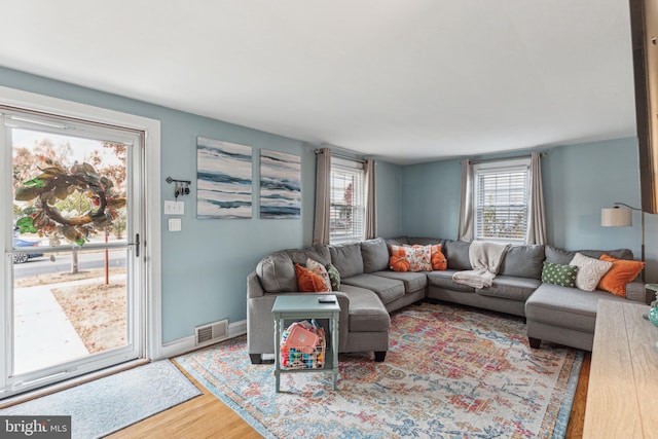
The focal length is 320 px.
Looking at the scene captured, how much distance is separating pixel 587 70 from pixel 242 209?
3084mm

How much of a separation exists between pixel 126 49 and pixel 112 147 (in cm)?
113

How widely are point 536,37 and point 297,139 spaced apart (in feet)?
9.00

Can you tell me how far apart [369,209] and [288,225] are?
158 centimetres

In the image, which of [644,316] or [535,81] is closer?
[644,316]

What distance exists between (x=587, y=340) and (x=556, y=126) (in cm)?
213

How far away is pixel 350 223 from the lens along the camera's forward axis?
16.3ft

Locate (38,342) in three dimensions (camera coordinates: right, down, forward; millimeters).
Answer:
(-2185, 928, 2379)

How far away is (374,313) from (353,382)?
1.95 feet

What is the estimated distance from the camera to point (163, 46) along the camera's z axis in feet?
5.99

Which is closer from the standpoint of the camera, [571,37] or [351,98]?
[571,37]

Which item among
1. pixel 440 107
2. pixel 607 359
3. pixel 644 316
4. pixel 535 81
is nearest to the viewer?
pixel 607 359

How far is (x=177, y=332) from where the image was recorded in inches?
116

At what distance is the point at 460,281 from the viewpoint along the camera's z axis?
4.14 m

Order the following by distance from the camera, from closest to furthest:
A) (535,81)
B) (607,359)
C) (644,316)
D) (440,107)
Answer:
1. (607,359)
2. (644,316)
3. (535,81)
4. (440,107)

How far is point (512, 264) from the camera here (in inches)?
166

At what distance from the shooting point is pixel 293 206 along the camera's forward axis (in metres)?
3.97

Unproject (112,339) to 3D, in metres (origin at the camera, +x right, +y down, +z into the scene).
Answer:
(-1.88, 1.04, 2.74)

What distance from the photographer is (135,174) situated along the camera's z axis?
2785mm

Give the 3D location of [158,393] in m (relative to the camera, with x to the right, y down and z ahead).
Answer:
(-1.24, 1.27, 2.31)

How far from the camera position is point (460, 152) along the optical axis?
4.71m

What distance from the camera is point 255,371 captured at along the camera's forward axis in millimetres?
2615

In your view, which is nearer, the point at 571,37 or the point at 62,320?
the point at 571,37
